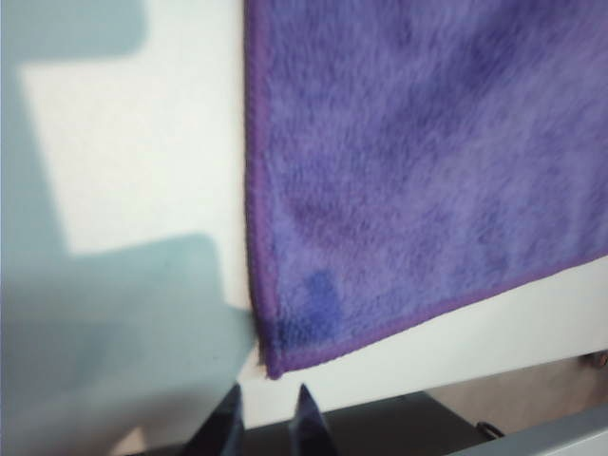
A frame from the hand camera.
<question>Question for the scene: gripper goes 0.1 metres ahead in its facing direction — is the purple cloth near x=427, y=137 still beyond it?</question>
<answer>No</answer>
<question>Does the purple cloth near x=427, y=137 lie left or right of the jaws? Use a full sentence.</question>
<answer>For alignment with the purple cloth near x=427, y=137, the direction of travel is right.</answer>
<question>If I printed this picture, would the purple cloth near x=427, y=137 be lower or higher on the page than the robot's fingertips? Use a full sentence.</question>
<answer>The purple cloth near x=427, y=137 is higher in the picture.</answer>
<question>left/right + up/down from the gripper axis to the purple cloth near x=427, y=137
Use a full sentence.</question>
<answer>The alignment correction needed for the purple cloth near x=427, y=137 in the gripper's own frame is 0.043 metres to the right and 0.041 metres up.</answer>
